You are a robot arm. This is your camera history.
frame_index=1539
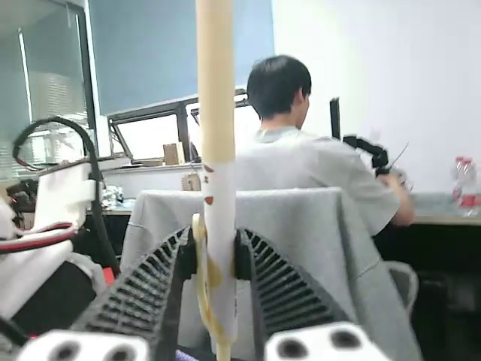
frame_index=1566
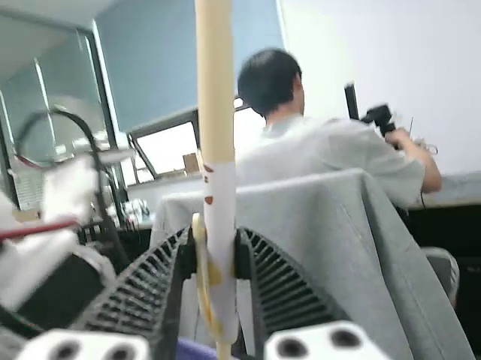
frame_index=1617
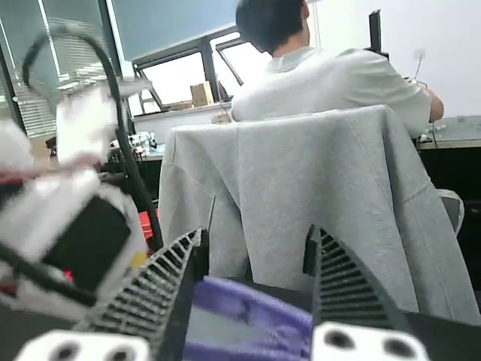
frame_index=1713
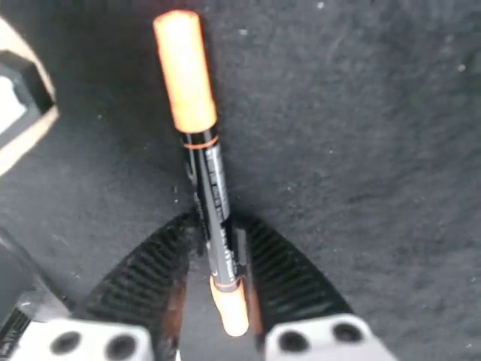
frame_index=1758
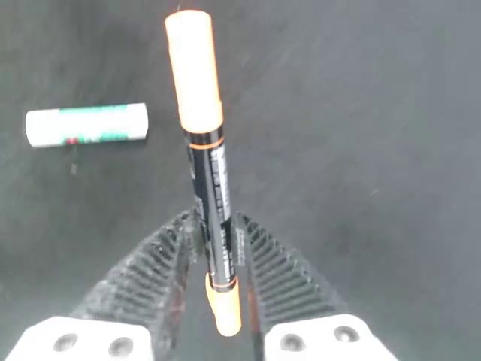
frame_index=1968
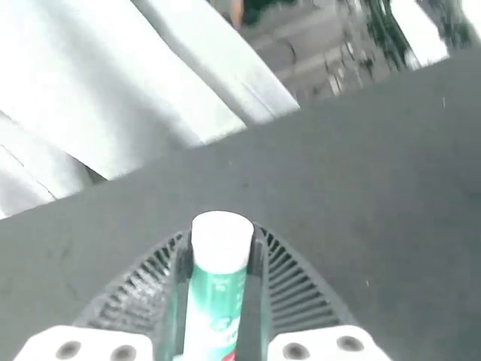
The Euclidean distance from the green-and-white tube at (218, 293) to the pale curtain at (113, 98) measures 0.4 m.
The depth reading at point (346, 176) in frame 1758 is 0.3 m.
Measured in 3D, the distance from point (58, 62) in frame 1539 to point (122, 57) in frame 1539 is 0.7 m.
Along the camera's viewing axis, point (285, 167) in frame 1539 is 0.7 m out.
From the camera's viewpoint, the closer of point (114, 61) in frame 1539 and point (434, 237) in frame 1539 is point (434, 237) in frame 1539.
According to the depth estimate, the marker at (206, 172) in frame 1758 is 0.1 m from the camera.
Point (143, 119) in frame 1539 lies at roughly 2.9 m from the camera.
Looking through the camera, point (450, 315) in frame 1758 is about 0.3 m away.
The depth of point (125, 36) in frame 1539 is 2.9 m.
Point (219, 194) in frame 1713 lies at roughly 0.1 m from the camera.
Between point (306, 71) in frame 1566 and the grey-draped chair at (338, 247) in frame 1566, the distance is 1.8 m.
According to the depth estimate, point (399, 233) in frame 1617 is 0.5 m from the camera.
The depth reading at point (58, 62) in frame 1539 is 3.2 m.
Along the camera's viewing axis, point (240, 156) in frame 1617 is 0.6 m out.
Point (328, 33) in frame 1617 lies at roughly 2.0 m from the camera.
